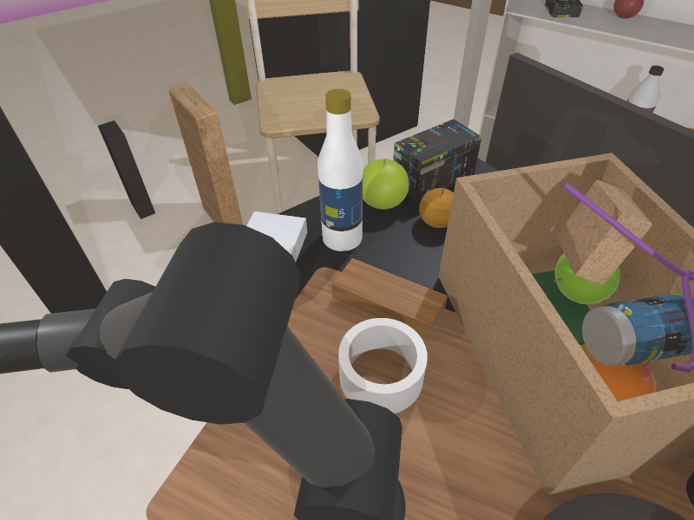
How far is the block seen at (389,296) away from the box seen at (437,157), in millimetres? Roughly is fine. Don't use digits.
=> two hundred fifty-eight millimetres
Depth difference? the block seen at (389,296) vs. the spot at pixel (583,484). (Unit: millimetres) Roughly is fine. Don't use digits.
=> one hundred forty-seven millimetres
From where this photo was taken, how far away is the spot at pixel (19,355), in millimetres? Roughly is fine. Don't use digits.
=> four hundred fifty-one millimetres
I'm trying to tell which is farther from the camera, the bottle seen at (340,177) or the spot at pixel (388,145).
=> the spot at pixel (388,145)
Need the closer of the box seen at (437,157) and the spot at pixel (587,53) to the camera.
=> the box seen at (437,157)
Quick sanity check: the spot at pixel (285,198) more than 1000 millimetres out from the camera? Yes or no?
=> yes
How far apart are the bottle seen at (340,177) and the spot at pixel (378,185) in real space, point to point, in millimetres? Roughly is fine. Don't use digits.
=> one hundred twenty-two millimetres
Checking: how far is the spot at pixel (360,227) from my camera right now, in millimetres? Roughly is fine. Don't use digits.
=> seven hundred eight millimetres
